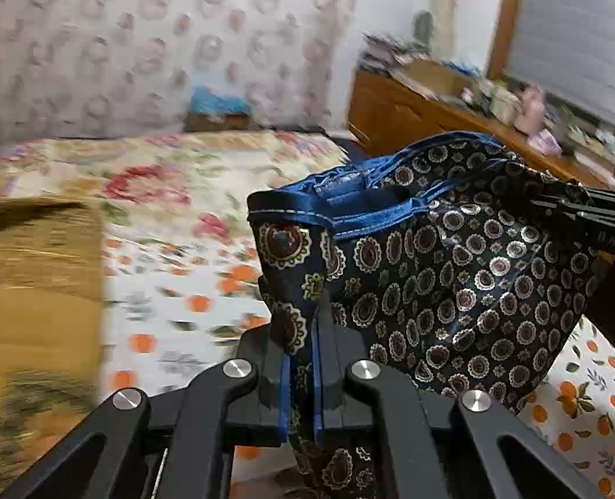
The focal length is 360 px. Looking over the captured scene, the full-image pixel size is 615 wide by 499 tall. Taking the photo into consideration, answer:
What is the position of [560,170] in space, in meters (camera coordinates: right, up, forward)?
(0.962, 0.276, 1.087)

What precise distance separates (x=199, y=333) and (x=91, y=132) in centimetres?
183.9

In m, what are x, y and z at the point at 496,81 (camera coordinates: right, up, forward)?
(1.071, 0.921, 1.652)

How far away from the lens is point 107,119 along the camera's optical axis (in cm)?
160.5

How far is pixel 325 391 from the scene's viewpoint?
76mm

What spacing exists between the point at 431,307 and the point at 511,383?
0.068 meters

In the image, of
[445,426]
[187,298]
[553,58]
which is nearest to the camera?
[445,426]

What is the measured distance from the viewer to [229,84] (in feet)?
5.862

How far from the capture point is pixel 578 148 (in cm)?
129.6

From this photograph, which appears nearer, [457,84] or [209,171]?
[209,171]

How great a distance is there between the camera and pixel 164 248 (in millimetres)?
696

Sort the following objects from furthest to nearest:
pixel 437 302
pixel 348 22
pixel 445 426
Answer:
pixel 348 22
pixel 437 302
pixel 445 426

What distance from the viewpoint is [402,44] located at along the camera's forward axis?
1.749 meters

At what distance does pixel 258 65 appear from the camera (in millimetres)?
1781

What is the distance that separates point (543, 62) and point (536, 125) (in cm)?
41.1

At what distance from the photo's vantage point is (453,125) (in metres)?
1.496

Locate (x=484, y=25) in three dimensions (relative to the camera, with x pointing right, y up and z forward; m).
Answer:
(1.025, 1.249, 1.568)

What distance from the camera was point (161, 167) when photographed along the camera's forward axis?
0.986 meters

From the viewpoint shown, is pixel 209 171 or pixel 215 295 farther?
pixel 209 171

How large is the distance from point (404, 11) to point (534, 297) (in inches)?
93.94

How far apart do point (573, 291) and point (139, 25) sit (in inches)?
76.83

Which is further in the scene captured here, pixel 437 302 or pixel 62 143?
pixel 62 143

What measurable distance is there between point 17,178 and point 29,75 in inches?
41.46
